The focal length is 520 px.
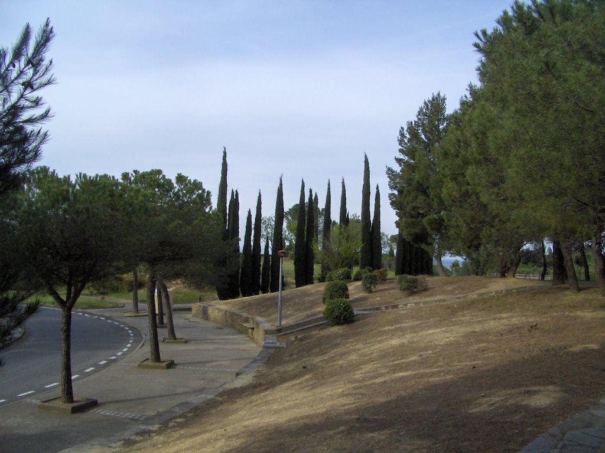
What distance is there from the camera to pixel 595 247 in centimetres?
1408

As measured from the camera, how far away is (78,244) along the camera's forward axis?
10.7 m

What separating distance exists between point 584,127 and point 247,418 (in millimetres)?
7706

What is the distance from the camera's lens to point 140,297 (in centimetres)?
5450

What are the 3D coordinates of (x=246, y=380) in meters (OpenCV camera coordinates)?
(-1.48, 4.08, 13.80)

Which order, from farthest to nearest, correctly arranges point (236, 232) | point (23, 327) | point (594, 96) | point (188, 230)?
point (236, 232) → point (188, 230) → point (594, 96) → point (23, 327)

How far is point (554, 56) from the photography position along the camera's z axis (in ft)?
32.6

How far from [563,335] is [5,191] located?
998 centimetres

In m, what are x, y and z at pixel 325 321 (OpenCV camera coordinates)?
(0.90, 3.78, 20.62)

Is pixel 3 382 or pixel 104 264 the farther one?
pixel 3 382

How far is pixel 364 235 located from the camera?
153ft

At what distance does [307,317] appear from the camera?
23.8 meters

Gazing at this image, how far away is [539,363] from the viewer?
26.7ft

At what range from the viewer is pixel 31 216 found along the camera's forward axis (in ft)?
33.0

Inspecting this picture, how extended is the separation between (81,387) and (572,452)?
12314 mm

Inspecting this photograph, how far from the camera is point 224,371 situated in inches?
632

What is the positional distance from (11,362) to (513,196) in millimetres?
16883

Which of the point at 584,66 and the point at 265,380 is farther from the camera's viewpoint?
the point at 265,380

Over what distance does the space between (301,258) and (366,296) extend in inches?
859

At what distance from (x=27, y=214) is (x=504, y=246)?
1530cm

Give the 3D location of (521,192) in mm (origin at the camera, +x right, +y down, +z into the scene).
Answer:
(4728, -734, 11234)

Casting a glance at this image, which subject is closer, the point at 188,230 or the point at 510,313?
the point at 510,313

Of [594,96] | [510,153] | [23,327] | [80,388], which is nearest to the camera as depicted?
[23,327]
